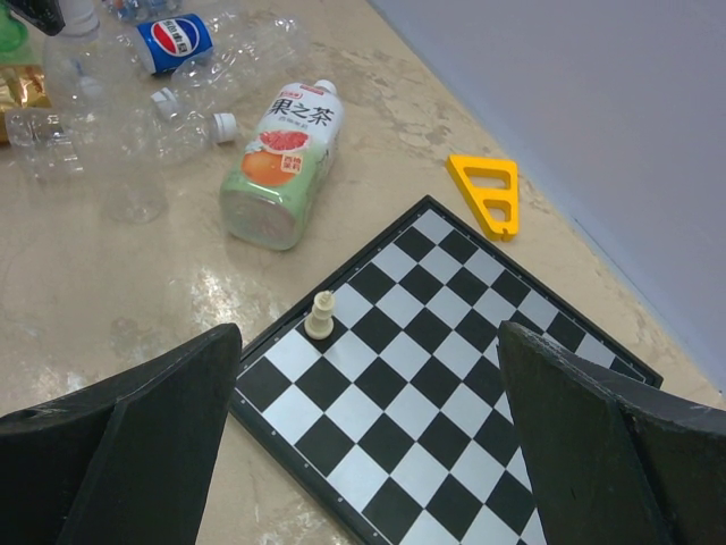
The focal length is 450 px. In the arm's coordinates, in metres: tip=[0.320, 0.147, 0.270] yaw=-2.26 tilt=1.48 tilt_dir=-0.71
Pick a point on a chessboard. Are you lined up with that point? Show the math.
Chessboard: at (454, 341)
Going straight down, the gripper lands at: (304, 472)
Error right in the picture ≈ 0.130 m
Error up in the picture ≈ 0.122 m
Picture right, in the arm's axes = (cos(yaw), sin(yaw)) = (cos(-2.26), sin(-2.26)) = (-0.636, -0.772)
Picture up, in the arm's axes = (-sin(yaw), cos(yaw)) = (0.772, -0.636)
Move = error right × picture right + error up × picture up = 0.130 × (-0.636, -0.772) + 0.122 × (0.772, -0.636) = (0.012, -0.178) m
Goal = tip + move = (0.320, 0.147) + (0.012, -0.178) = (0.332, -0.031) m
Length of the move = √(0.012² + (-0.178)²) = 0.178 m
Lined up (within 0.02 m)? 0.178 ≥ 0.02, so no
